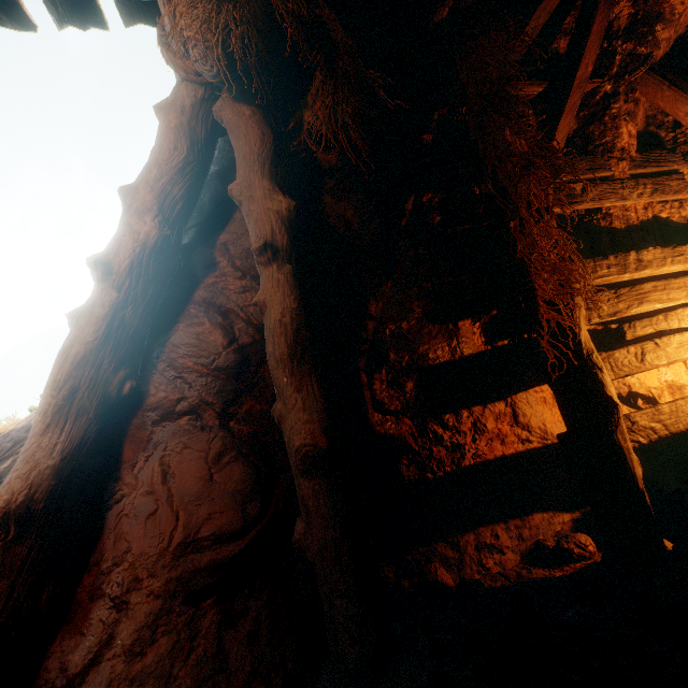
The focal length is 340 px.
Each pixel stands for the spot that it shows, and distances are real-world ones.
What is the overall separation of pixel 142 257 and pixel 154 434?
3.80 feet

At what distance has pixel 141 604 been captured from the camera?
1.91 metres

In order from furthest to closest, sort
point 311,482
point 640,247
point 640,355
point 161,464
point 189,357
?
point 640,247 > point 640,355 > point 189,357 > point 161,464 > point 311,482

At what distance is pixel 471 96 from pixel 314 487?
9.82ft

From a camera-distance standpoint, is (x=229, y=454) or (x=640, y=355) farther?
(x=640, y=355)

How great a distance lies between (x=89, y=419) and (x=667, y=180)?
523 centimetres

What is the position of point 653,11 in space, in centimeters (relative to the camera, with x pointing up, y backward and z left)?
(266, -275, -247)

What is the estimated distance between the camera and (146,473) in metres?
2.19

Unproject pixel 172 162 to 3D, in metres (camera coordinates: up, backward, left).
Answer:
(1.28, -2.43, 1.21)

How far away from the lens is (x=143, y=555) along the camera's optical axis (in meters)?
2.02

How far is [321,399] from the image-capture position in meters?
2.13

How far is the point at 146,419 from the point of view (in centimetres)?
227

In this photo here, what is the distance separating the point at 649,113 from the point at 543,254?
2646 mm

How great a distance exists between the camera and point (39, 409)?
6.57 feet

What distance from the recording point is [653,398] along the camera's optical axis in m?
3.37

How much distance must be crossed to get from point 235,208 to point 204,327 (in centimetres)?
112

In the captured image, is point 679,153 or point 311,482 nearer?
point 311,482

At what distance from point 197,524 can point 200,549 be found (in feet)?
0.47

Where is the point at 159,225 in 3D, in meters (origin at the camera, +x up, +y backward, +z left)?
(0.79, -2.27, 1.22)

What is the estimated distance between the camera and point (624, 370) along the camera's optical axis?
2.83 meters

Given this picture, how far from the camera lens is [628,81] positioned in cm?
302

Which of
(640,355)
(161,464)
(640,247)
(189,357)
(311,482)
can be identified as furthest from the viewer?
(640,247)

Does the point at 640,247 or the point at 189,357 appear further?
the point at 640,247
